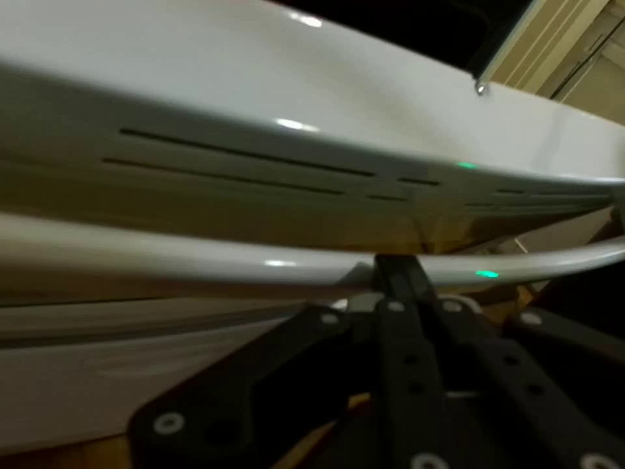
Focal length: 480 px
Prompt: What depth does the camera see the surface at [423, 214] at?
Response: 0.264 m

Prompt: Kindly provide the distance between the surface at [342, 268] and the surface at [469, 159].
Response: 0.093 m

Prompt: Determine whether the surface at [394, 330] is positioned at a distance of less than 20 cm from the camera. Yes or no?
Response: yes

